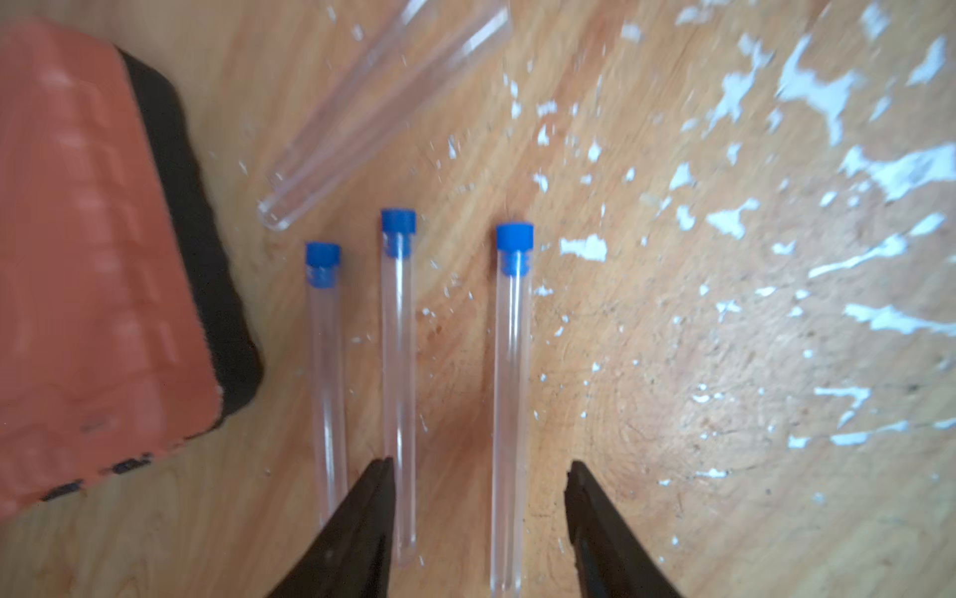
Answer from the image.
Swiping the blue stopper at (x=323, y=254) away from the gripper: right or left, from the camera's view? left
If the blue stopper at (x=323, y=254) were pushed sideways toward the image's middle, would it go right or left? right
